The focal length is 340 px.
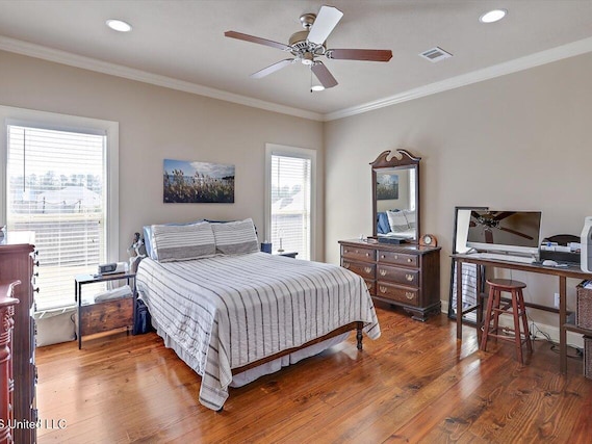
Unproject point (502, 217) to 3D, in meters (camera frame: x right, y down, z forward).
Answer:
(2.03, -0.04, 3.29)

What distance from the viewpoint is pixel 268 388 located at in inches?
98.3

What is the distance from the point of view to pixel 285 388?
2.50 meters

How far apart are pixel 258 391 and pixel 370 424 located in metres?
0.82

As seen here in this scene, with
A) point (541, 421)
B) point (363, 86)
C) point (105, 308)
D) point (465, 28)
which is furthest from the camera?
point (363, 86)

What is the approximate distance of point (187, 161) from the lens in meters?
4.26

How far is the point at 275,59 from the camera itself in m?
3.46

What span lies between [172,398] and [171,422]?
27 centimetres

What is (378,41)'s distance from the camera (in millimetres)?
2992

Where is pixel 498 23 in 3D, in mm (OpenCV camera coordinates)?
(1608, -1573, 2655)

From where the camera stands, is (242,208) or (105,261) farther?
(242,208)

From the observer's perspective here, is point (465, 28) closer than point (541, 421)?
No

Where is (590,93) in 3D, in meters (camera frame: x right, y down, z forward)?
(2.62, -1.15, 2.95)

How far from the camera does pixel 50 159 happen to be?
3.41 meters

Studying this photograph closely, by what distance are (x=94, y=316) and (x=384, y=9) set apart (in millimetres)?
3669

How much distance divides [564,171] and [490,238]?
0.89 meters

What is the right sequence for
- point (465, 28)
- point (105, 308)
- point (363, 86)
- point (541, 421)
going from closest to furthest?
point (541, 421)
point (465, 28)
point (105, 308)
point (363, 86)

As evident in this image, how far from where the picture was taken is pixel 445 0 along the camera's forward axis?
2.38 metres

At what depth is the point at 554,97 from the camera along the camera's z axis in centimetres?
317

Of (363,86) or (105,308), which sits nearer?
(105,308)

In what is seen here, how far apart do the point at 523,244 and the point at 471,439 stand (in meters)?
1.94

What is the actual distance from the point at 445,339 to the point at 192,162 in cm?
347

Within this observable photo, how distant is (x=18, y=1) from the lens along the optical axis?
254 cm
